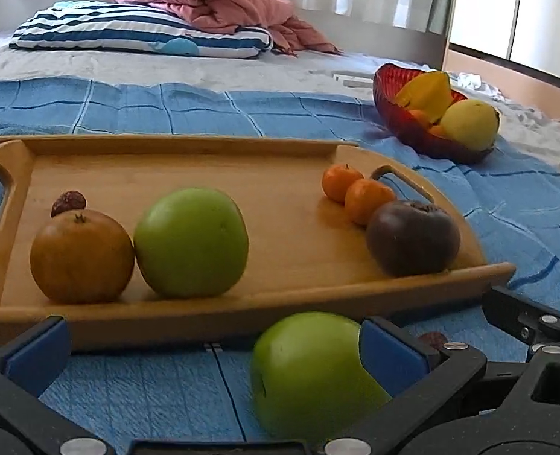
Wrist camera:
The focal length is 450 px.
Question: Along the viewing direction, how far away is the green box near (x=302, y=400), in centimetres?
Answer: This image doesn't seem to have a green box in it.

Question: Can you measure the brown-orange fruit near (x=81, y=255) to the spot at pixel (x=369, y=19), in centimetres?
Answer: Approximately 186.6 cm.

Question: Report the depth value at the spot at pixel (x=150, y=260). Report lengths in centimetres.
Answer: Approximately 21.0 cm.

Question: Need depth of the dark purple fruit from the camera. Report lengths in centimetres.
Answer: Approximately 27.7 cm.

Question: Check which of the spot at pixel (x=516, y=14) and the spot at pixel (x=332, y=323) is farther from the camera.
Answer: The spot at pixel (x=516, y=14).

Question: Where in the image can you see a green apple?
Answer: (x=190, y=242)

